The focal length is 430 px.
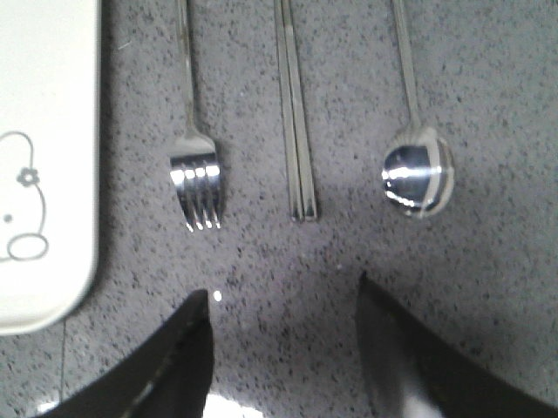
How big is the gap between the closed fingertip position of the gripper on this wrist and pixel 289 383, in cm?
10.4

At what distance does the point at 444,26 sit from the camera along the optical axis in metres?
0.253

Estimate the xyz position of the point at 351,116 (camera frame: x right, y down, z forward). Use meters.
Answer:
(0.042, -0.046, 0.239)

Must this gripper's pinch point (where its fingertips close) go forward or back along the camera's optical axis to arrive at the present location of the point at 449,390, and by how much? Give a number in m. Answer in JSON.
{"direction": "back", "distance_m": 0.050}

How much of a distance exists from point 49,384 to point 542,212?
0.848 feet

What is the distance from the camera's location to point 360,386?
203mm

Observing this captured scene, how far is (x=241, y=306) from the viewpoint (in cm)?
21.4

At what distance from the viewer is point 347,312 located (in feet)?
0.695

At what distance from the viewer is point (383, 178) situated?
0.229 metres

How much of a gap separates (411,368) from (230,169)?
0.565 feet

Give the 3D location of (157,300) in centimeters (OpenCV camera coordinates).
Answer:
(-5.9, 5.1, 21.5)

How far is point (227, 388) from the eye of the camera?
20.5cm

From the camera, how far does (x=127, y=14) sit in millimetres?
260

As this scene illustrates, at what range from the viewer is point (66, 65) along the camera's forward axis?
0.250m

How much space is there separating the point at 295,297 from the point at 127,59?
0.166 m

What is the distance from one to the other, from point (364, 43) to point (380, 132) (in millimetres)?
56

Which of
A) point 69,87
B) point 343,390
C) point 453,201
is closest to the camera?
point 343,390

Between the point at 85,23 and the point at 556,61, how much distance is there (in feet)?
0.897

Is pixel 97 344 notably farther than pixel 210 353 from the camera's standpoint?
Yes

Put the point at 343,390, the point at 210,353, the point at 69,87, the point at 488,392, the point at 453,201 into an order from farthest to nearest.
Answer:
the point at 69,87 > the point at 453,201 > the point at 343,390 > the point at 210,353 > the point at 488,392

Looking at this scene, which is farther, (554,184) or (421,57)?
(421,57)

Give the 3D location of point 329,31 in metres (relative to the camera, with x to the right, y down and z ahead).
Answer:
(0.031, -0.099, 0.254)

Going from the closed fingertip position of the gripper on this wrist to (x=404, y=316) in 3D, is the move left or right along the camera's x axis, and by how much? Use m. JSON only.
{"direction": "right", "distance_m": 0.024}

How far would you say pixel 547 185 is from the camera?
22.6 cm

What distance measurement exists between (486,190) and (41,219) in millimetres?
232

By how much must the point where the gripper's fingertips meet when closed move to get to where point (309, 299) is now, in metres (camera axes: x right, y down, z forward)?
(0.014, 0.018, 0.097)

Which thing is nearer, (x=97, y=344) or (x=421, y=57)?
(x=97, y=344)
